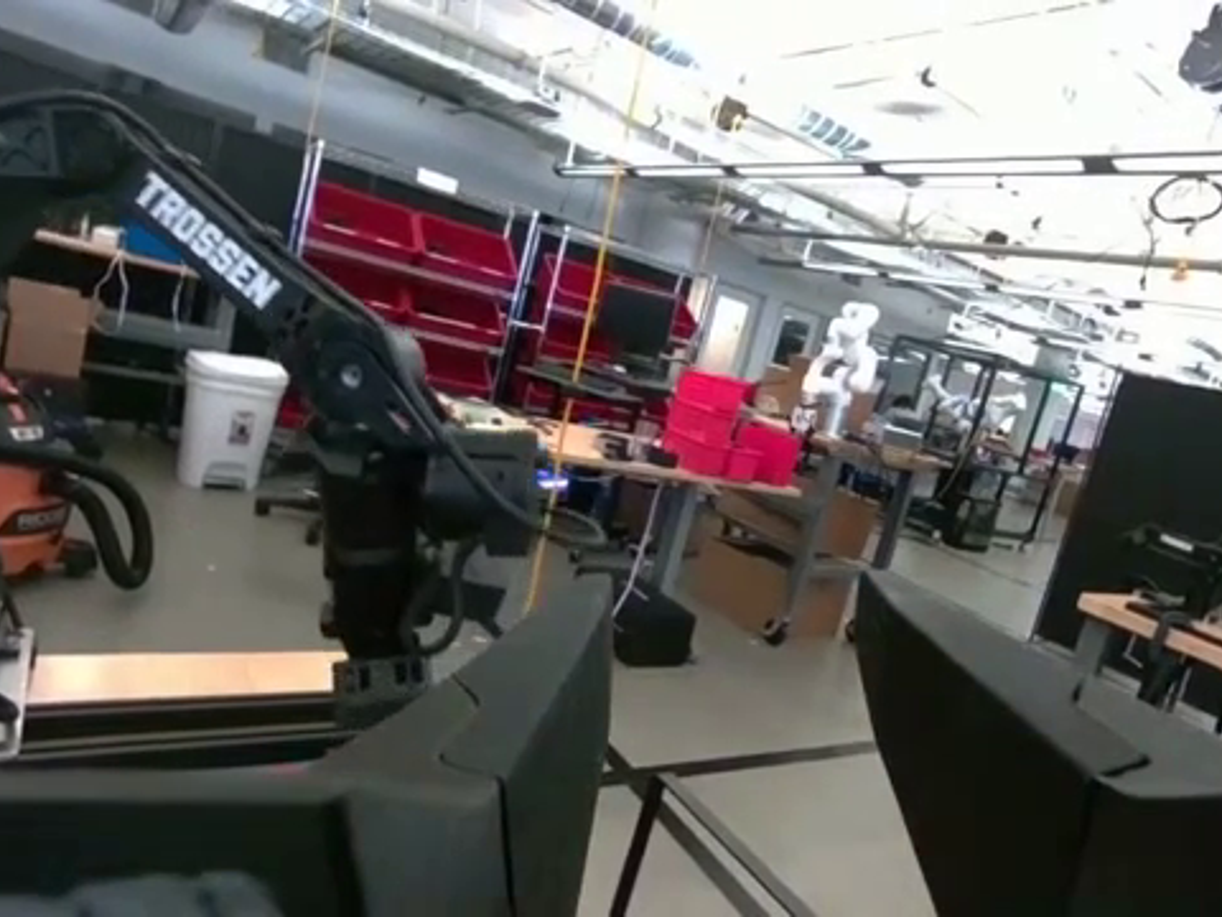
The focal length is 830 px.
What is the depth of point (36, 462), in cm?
230.2
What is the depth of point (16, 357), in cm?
316.0
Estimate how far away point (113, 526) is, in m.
2.526
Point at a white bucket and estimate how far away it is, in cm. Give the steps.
Pixel: (232, 383)
Endpoints: (226, 485), (237, 358)
Apparent size = √((237 − 226)² + (485 − 358)²) = 127 px
Real size ≈ 59.8 cm
Depth = focal length × real size ÷ apparent size = 830 × 59.8 ÷ 127 = 390.8 cm
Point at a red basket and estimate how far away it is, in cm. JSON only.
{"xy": [703, 459], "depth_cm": 306.0}
